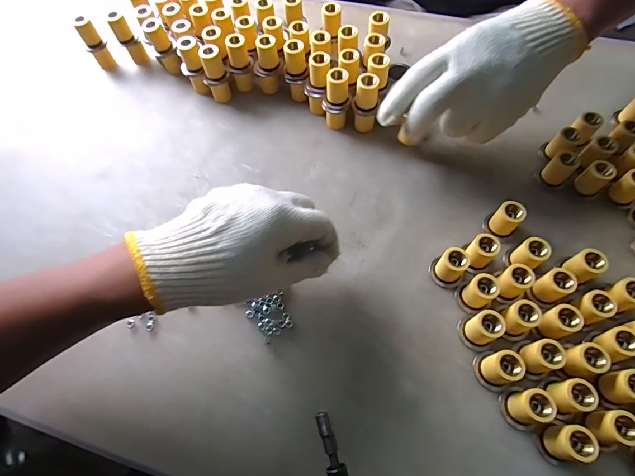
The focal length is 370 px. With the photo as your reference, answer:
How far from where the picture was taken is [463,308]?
12.92 inches

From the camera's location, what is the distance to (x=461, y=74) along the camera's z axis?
306 mm

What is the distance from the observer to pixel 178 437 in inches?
11.56

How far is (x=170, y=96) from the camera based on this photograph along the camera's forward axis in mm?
462

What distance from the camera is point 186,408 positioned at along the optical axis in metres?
0.299

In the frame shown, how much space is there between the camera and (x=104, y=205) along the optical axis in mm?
385

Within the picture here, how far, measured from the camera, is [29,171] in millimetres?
408

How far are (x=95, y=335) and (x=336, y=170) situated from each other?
10.94 inches

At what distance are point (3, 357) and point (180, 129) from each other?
29.2 centimetres

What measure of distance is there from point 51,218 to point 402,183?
1.208 ft

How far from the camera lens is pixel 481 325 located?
0.959 feet

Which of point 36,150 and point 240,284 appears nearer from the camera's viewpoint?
point 240,284

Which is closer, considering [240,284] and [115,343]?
[240,284]

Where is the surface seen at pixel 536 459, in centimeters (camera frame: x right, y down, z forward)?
(16.2, 16.4, 27.6)

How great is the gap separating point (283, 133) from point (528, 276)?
29.0 centimetres

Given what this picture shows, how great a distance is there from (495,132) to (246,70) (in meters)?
0.284

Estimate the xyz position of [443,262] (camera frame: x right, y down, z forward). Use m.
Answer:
(0.108, 0.021, 0.318)

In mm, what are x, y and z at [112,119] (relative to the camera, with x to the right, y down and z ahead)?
(-248, -144, 442)

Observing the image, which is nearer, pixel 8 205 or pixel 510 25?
pixel 510 25

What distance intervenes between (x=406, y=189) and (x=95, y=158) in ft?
1.146

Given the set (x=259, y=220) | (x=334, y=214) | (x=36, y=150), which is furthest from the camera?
(x=36, y=150)

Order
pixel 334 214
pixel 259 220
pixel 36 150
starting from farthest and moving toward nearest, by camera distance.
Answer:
pixel 36 150 > pixel 334 214 > pixel 259 220

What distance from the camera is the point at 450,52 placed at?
30.9cm
